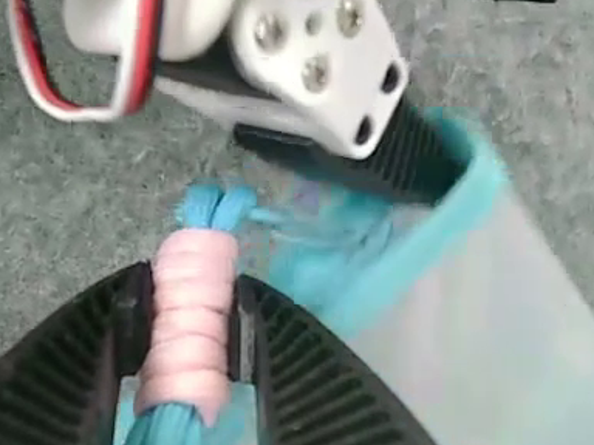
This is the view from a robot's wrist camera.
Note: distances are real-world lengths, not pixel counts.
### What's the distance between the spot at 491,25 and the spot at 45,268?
roughly 193 millimetres

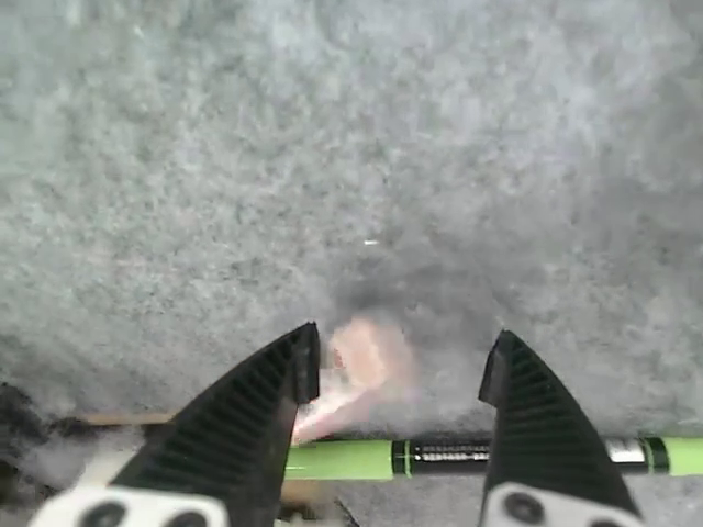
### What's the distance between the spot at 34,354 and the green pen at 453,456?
roughly 126 millimetres

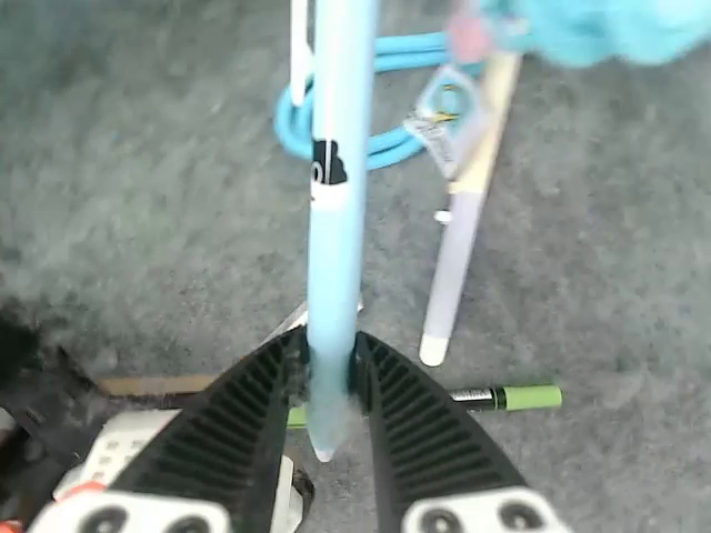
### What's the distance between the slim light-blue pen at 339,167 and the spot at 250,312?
roughly 129 millimetres

